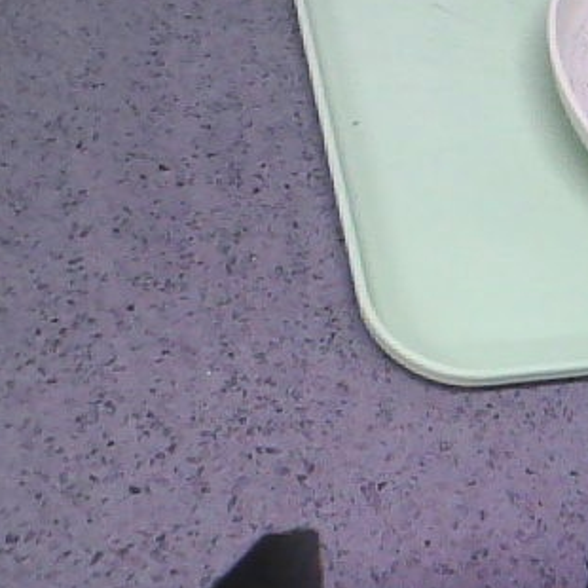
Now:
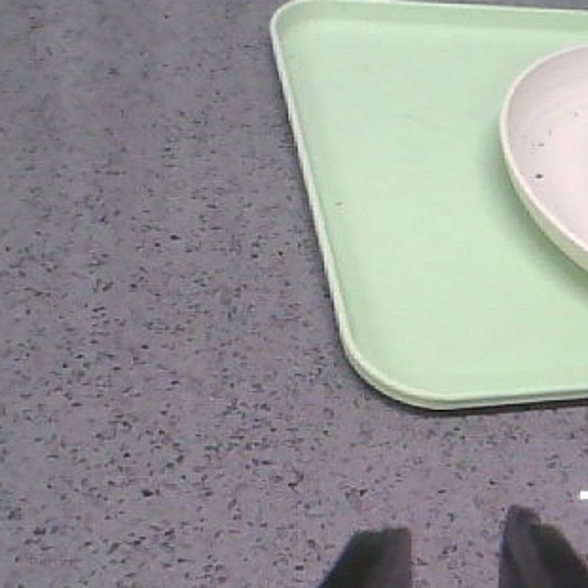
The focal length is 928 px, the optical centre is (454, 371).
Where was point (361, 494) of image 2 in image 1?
[379, 487]
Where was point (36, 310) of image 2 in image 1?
[4, 262]
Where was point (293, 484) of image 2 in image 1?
[301, 477]
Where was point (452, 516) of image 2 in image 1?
[483, 514]
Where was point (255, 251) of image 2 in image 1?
[257, 184]
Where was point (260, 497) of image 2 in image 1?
[264, 494]
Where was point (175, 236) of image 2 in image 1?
[163, 165]
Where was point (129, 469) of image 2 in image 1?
[114, 461]
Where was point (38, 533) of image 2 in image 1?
[11, 542]
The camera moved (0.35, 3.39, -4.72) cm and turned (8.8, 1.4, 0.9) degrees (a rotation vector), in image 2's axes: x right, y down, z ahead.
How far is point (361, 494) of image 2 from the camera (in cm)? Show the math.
Same point in image 1: (379, 487)
Lens distortion: small
With the camera's turn undone = (379, 487) rotated by (-8.8, -1.4, -0.9) degrees = (356, 638)
Parallax in y = 638 - 494 = 144 px
Pixels from centre = 638 - 371 = 267 px
Depth = (focal length * move down - pixels from centre * move ahead) / parallax = (928 * 3.39 - 267 * (-4.72)) / 144 = (3145.92 - (-1260.24)) / 144 = 4406.16 / 144 = 30.6 cm
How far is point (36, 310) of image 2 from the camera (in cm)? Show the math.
Same point in image 1: (4, 262)
Lens distortion: small
With the camera's turn undone = (4, 262) rotated by (-8.8, -1.4, -0.9) degrees = (-22, 412)
Parallax in y = 412 - 310 = 102 px
Pixels from centre = 412 - 371 = 41 px
Depth = (focal length * move down - pixels from centre * move ahead) / parallax = (928 * 3.39 - 41 * (-4.72)) / 102 = (3145.92 - (-193.52)) / 102 = 3339.44 / 102 = 32.7 cm
